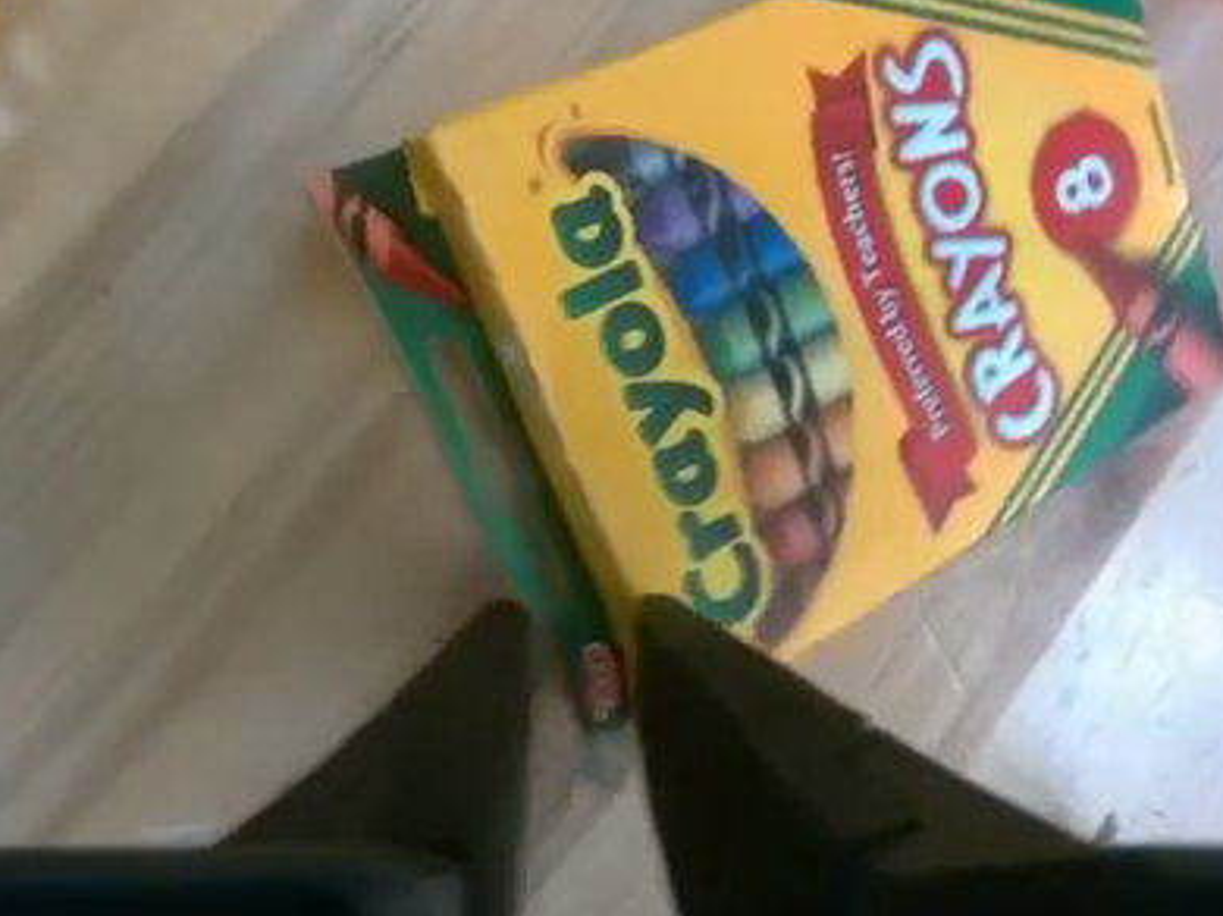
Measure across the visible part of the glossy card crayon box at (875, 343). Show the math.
Real span ≈ 6.5 cm
Endpoints: (742, 10), (958, 549)
Span in the image = √((958 - 742)² + (549 - 10)²) = 581 px
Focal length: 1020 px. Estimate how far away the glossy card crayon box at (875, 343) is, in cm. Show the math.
Depth = focal length · real span / span in the image = 1020 · 6.5 / 581 = 11.4 cm
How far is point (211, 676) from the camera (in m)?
0.105
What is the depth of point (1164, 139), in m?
0.125
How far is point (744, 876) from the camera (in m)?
0.073
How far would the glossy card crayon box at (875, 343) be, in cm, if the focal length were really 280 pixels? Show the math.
Depth = focal length · real span / span in the image = 280 · 6.5 / 581 = 3.1 cm
